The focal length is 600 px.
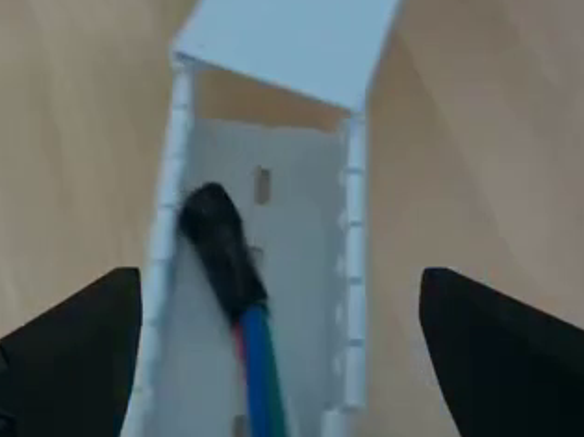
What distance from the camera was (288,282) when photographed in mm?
177

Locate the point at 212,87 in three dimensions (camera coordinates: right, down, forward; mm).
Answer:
(-28, -46, 208)

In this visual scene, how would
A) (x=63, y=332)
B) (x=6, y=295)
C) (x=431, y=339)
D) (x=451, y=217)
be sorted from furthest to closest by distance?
(x=451, y=217) > (x=6, y=295) > (x=431, y=339) > (x=63, y=332)

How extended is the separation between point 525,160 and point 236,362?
4.71 inches

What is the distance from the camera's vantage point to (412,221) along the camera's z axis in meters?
0.195

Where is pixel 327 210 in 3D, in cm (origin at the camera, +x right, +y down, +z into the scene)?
(1.0, -0.3, 18.9)

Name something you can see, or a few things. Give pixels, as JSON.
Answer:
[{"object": "cables", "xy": [260, 367]}]

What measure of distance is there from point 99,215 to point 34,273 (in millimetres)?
26

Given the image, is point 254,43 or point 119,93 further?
point 119,93

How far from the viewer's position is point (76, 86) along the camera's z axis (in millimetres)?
204

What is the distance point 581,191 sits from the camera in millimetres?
205

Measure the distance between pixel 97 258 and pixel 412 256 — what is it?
0.097 m

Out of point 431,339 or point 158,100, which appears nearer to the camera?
point 431,339

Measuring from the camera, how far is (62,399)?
6.8cm

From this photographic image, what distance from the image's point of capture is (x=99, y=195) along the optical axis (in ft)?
0.620

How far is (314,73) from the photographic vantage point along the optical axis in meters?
0.147

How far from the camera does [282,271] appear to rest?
0.178 meters

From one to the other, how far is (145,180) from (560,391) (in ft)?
0.480
